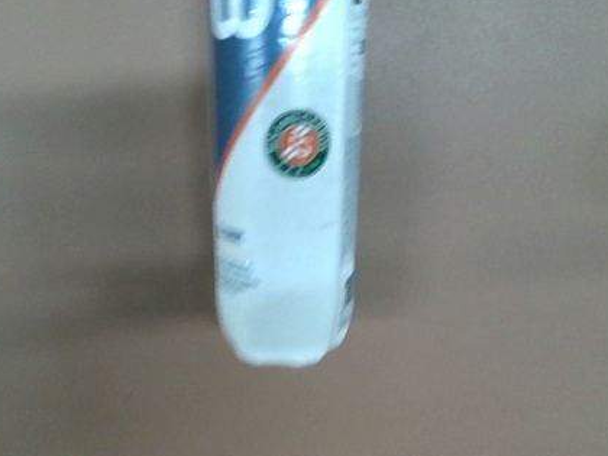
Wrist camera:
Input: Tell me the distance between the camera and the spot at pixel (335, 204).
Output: about 27.0cm
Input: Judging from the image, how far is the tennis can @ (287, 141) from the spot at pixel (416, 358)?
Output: about 18.4cm
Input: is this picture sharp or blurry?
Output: a bit blurry
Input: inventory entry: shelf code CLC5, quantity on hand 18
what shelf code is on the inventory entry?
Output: CLC5
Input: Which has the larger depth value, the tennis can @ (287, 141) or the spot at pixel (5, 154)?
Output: the spot at pixel (5, 154)
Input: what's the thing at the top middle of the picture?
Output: a tennis ball can
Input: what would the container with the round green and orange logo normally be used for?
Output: holding tennis balls
